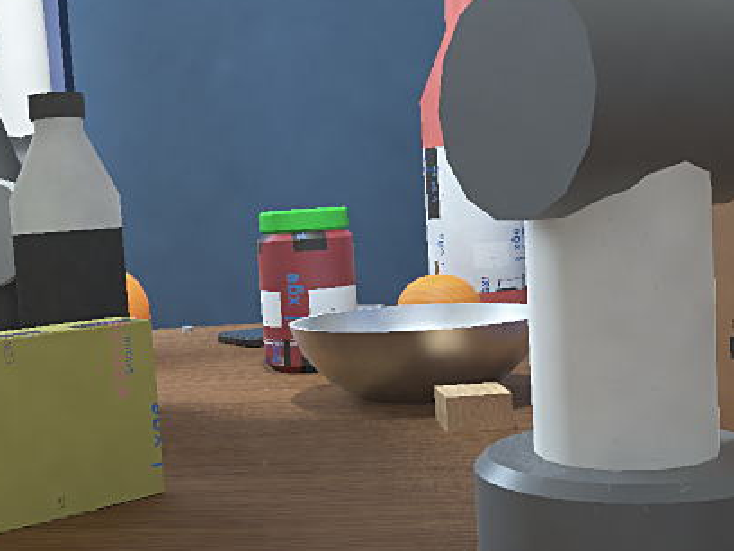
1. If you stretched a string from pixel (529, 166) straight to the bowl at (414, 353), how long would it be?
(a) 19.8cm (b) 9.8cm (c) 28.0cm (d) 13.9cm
c
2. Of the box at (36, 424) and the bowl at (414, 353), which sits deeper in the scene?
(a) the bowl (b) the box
a
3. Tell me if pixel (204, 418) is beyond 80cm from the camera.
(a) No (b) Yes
a
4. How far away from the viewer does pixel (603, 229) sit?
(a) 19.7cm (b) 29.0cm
b
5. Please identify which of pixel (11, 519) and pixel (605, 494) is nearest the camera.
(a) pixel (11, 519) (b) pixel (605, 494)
b
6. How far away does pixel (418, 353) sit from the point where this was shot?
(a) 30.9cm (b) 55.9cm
b
